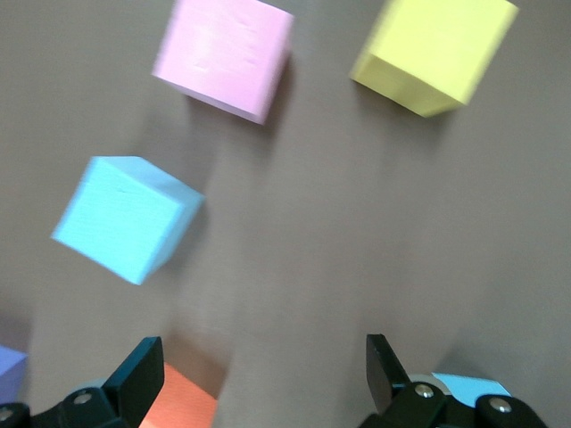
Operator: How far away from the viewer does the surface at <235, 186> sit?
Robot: 26.8 centimeters.
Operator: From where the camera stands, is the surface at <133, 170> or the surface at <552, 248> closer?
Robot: The surface at <133, 170>.
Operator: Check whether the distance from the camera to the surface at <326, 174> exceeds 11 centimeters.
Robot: Yes.
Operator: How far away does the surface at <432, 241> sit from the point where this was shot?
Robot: 27.6 centimeters.
